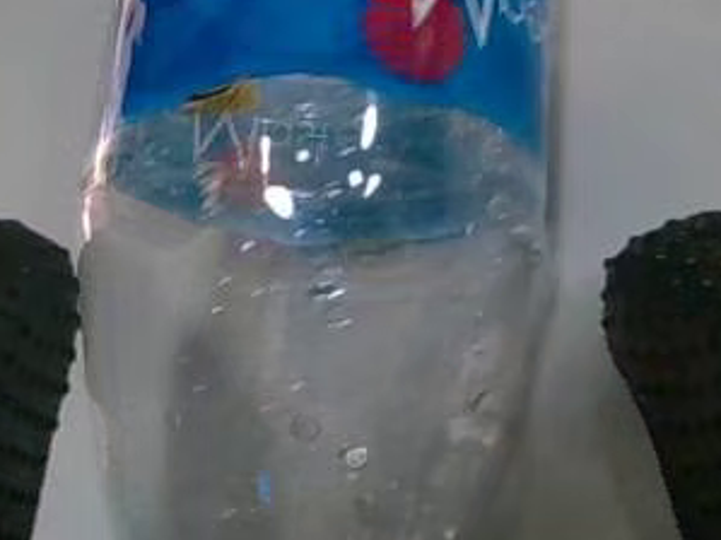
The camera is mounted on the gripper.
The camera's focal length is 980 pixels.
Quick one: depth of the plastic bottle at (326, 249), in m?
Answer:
Estimated at 0.095 m.
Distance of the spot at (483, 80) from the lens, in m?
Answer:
0.099 m or so.
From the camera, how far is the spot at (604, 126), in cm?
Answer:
Around 12.3 cm.
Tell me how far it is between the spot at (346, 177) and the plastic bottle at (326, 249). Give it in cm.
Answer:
~0.7 cm
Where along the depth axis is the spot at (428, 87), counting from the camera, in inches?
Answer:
The depth is 3.8 in.
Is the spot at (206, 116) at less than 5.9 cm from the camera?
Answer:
No
